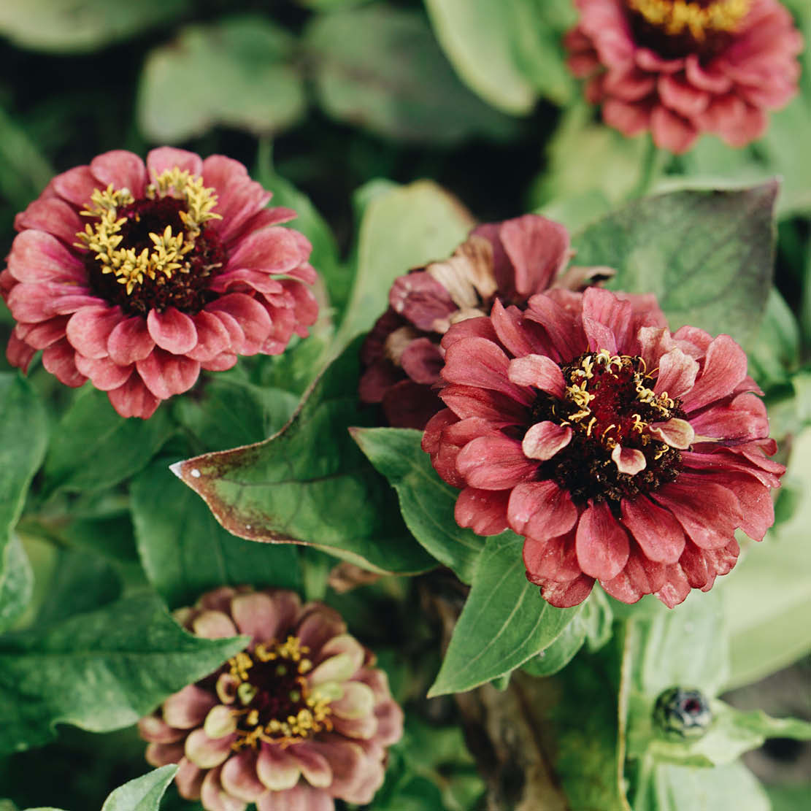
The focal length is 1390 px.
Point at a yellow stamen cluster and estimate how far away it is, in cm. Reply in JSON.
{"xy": [163, 241], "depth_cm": 24.8}
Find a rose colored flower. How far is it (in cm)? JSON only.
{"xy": [605, 444], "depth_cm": 23.1}
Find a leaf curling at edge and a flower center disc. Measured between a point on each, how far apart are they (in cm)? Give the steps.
Leaf curling at edge: pixel (312, 483), depth ~ 26.5 cm
Flower center disc: pixel (607, 425), depth ~ 23.2 cm
Gap across the image ~ 5.3 cm
Depth gap = 26.5 - 23.2 = 3.3 cm
Straight-line distance = sqrt(gap across the image**2 + depth gap**2) = sqrt(5.3**2 + 3.3**2) = 6.2 cm
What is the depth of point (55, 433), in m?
0.28
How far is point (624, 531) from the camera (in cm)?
22.3
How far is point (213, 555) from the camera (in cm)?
28.5
